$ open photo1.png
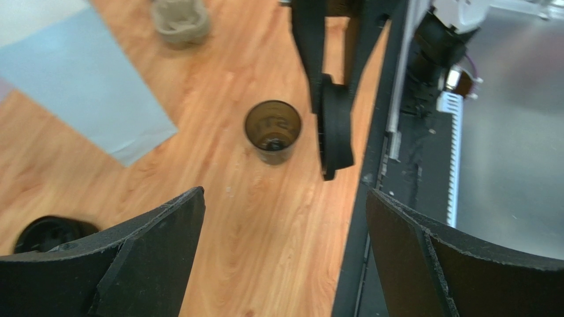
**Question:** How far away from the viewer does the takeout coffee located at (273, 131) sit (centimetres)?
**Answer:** 51.8 centimetres

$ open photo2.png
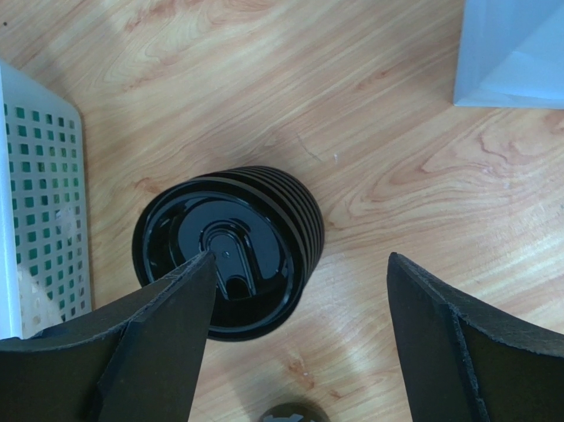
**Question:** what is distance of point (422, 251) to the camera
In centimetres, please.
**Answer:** 25.4 centimetres

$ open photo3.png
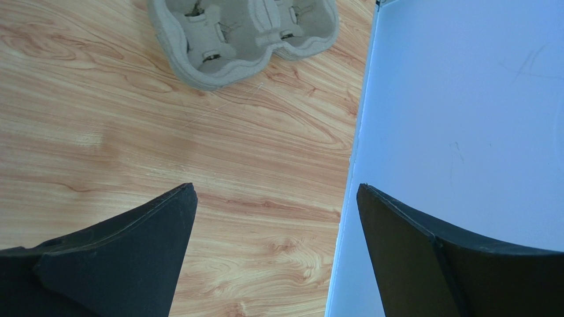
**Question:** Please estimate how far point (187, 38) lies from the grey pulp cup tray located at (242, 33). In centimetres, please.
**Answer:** 5.5 centimetres

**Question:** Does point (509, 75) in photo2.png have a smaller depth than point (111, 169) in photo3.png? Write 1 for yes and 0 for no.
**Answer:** 1

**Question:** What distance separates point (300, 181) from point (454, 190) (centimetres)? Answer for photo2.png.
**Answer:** 10.4 centimetres

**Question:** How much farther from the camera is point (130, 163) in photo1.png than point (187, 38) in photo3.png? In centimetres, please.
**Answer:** 22.9 centimetres

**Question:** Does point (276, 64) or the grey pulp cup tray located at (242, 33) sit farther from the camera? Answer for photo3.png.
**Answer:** point (276, 64)

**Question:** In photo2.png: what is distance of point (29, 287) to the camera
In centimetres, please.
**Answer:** 23.5 centimetres

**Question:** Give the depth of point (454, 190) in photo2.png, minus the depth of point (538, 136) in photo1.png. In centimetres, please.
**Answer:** -29.0 centimetres

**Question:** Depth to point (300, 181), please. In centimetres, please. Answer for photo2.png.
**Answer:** 27.0 centimetres

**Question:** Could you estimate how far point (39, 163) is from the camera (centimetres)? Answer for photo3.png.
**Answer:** 23.5 centimetres

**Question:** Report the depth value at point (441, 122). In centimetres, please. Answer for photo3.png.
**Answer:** 42.7 centimetres

